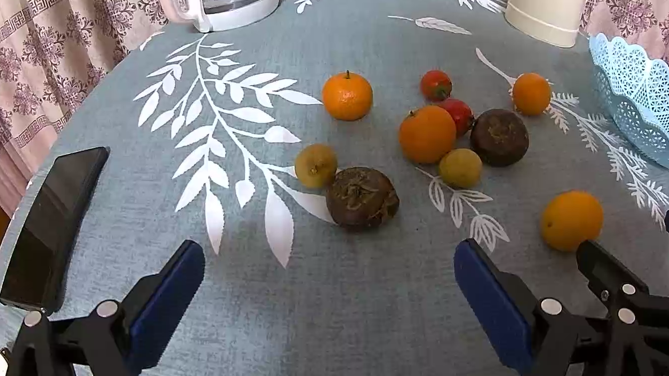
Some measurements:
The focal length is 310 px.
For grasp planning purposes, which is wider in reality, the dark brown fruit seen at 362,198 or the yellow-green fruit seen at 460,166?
the dark brown fruit
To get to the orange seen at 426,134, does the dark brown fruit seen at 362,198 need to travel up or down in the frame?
up
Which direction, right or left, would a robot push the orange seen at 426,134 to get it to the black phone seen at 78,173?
left
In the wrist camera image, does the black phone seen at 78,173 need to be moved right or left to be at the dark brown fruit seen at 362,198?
right
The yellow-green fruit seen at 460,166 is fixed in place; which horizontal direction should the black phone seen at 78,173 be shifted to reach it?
right
